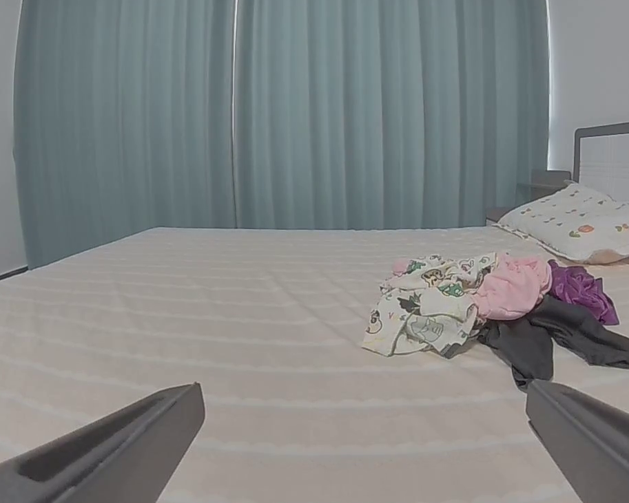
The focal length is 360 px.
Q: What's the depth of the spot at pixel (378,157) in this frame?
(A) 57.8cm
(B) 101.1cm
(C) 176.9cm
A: (C)
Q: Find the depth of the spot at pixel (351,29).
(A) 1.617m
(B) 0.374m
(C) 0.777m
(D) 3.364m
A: (A)
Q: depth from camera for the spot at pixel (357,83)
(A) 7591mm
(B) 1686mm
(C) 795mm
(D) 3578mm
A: (B)
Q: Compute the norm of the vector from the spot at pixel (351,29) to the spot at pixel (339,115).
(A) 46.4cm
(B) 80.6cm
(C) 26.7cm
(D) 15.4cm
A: (A)
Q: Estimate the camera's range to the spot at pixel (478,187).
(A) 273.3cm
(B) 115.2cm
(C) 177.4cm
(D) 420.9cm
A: (C)
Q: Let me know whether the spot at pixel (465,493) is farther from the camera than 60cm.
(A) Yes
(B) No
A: (B)
